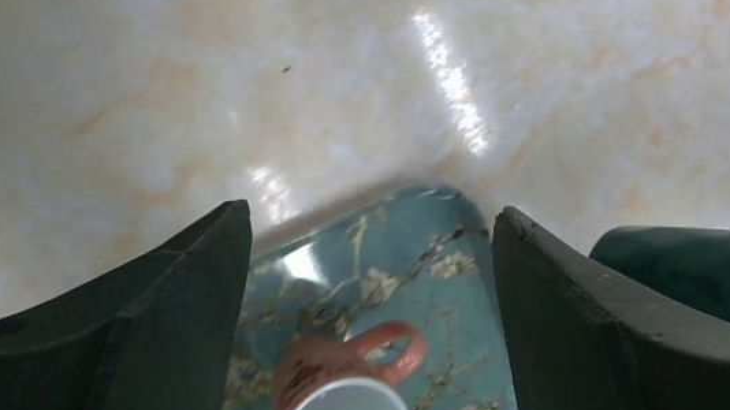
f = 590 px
How far do the fingertips need to slide left or right to match up with the blossom-patterned teal tray at (394, 261)?

1.8 cm to the right

What's the depth of the blossom-patterned teal tray at (394, 261) in this frame?

38.3 cm

